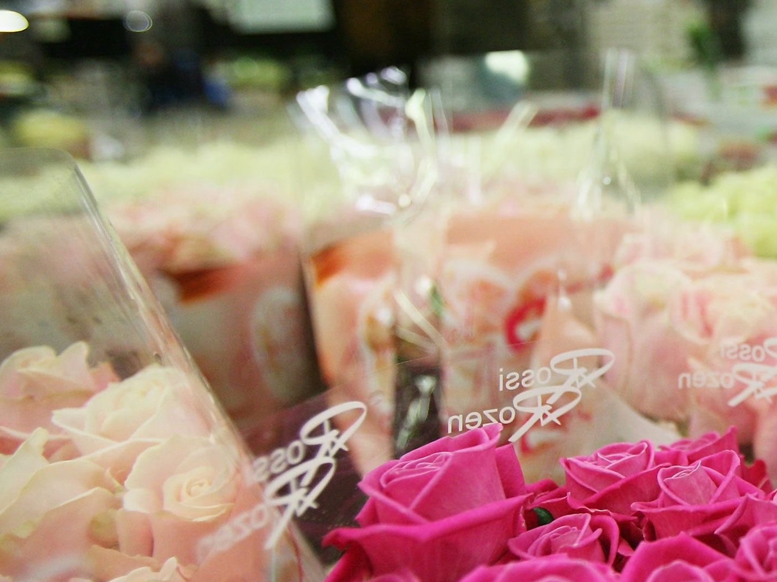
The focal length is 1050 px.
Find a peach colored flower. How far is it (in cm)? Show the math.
Location: (133, 417)
Opposite edges: (71, 439), (196, 397)
Size in pixels = √((196 − 71)² + (439 − 397)²) = 132 px
True size ≈ 4.4 cm
Depth = focal length × true size / size in pixels = 1050 × 4.4 / 132 = 35.0 cm
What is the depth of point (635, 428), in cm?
40.3
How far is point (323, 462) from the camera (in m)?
0.330
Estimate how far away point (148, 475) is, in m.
0.323
